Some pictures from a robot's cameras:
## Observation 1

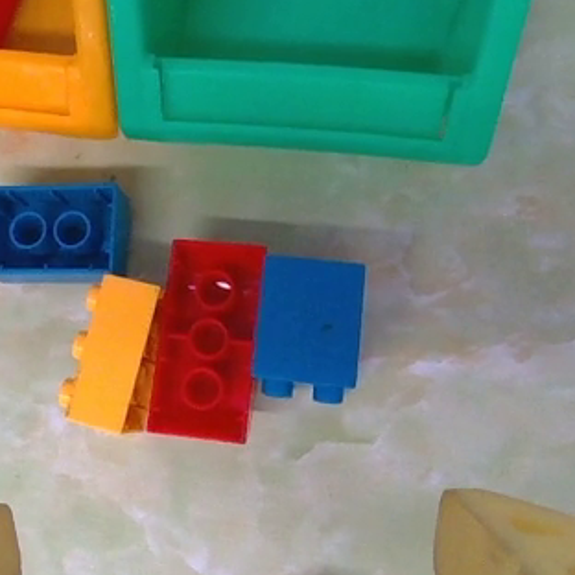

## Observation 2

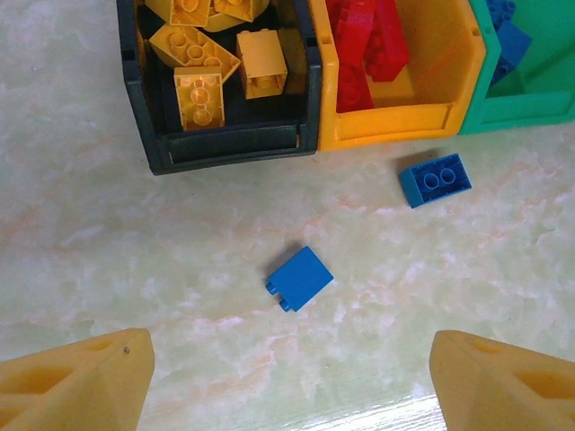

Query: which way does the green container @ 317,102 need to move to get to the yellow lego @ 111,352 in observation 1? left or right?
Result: left
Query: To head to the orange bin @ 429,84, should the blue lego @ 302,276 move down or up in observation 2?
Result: up
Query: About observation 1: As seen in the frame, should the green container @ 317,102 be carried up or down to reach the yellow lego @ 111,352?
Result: down
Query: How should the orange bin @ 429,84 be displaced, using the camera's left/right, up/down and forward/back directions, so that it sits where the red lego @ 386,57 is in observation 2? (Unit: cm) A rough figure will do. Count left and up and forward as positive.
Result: [4, 2, -1]
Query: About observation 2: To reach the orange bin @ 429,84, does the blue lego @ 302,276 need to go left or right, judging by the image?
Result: right
